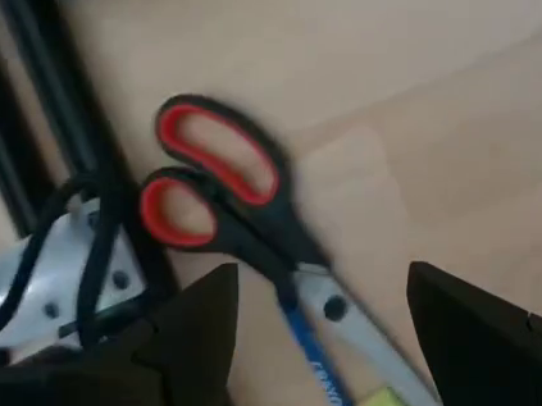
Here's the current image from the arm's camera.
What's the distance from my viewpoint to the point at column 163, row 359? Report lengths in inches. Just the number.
2.4
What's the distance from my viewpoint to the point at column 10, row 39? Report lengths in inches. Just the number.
7.6
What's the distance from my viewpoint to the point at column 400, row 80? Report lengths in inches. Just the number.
5.8
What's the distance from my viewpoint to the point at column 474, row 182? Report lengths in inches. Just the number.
5.7
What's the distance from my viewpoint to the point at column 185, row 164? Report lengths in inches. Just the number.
7.1
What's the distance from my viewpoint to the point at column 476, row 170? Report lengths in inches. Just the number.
5.6
